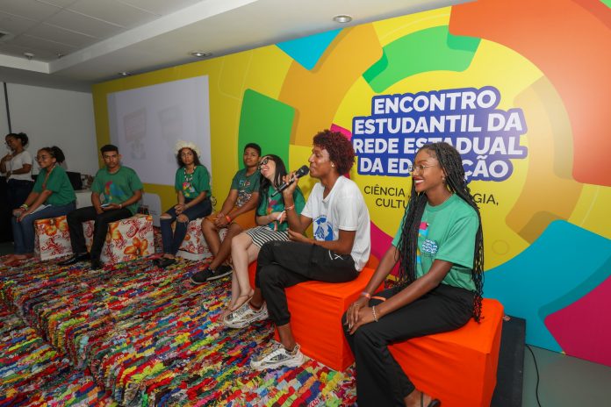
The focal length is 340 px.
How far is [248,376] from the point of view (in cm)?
200

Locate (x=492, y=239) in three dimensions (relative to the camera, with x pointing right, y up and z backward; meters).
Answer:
(1.38, -0.27, -2.52)

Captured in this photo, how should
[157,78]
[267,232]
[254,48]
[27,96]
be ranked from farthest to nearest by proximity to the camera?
[27,96], [157,78], [254,48], [267,232]

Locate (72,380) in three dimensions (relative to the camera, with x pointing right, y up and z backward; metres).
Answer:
(-1.45, -1.10, -2.14)

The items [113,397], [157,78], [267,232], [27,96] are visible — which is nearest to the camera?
[113,397]

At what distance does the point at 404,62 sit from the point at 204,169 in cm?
254

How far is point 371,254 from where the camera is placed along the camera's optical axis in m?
3.14

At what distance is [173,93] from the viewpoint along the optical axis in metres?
4.65

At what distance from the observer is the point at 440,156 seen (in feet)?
5.67

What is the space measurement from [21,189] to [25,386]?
391 centimetres

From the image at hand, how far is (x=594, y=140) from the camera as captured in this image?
2127mm

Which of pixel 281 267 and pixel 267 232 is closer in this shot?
pixel 281 267

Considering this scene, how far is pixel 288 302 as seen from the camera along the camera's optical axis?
7.34ft

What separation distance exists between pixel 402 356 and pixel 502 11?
233cm

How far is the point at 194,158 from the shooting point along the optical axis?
13.7ft

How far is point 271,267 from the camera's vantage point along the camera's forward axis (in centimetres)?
217

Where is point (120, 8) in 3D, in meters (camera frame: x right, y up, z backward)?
(-1.71, 1.81, -3.17)

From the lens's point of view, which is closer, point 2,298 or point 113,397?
point 113,397

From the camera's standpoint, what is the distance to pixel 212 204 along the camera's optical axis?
14.2 ft

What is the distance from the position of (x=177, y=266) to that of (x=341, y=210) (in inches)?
96.9

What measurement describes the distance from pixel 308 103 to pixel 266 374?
2414 millimetres

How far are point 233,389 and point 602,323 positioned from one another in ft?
7.62

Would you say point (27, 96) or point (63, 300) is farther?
point (27, 96)
